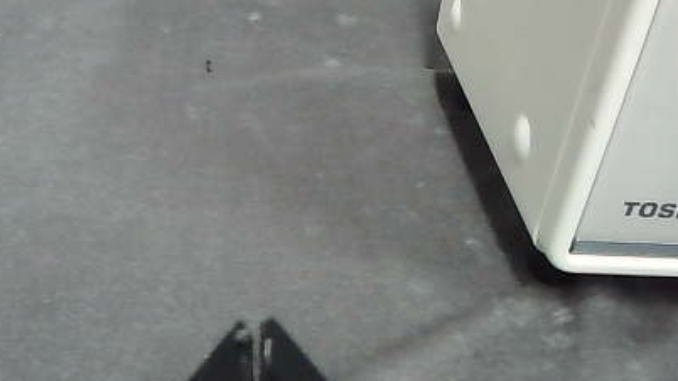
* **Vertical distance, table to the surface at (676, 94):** 0.097 m
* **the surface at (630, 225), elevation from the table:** 0.045 m
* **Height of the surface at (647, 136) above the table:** 0.081 m
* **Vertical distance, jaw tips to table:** 0.113 m
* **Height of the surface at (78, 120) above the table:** 0.000 m
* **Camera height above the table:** 0.206 m
